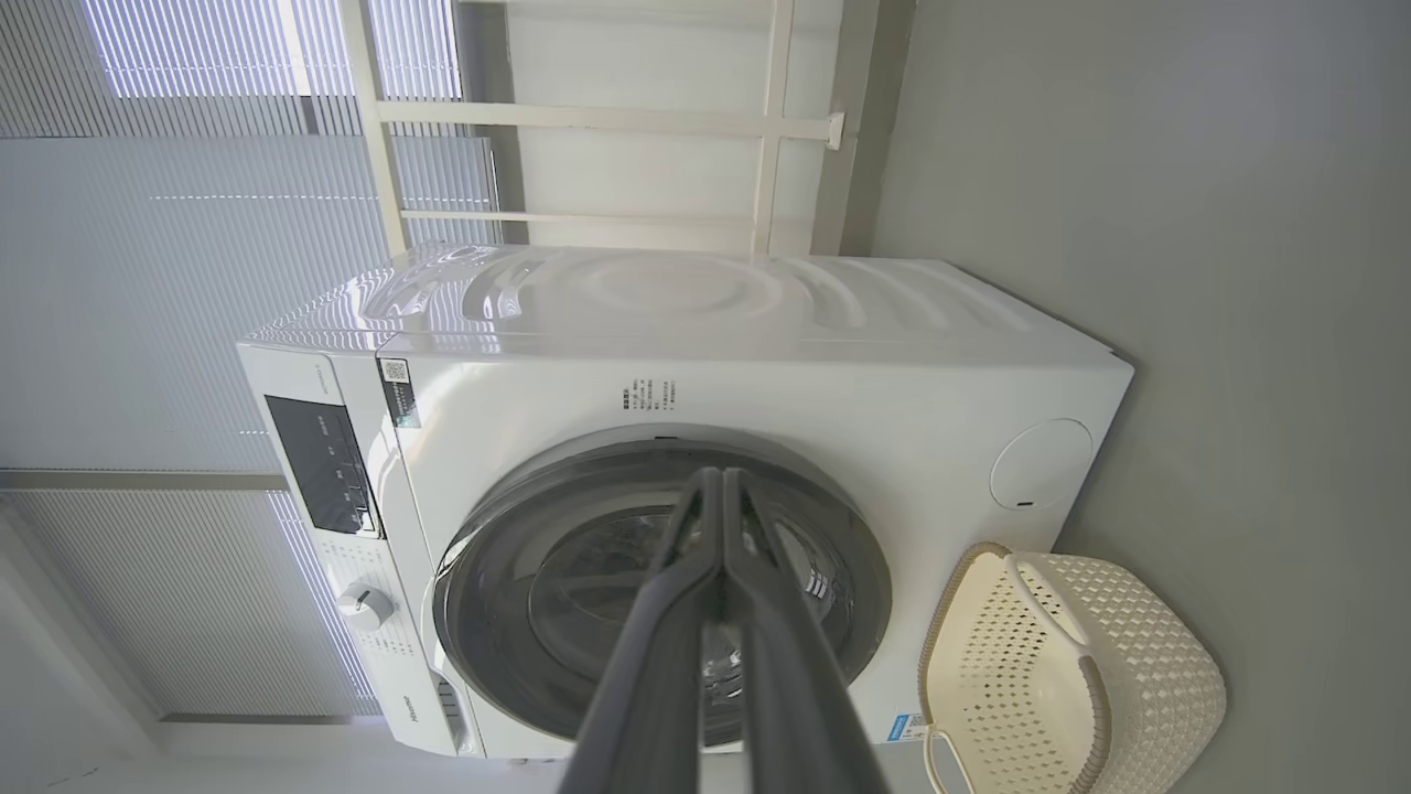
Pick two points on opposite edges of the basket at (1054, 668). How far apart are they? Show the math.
Physical size ≈ 29.7 cm
Endpoints: (918, 668), (1218, 668)
Size in pixels = 1218 - 918 = 300 px
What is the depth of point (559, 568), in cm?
54.8
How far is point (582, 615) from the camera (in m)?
0.619
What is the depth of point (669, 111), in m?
1.020
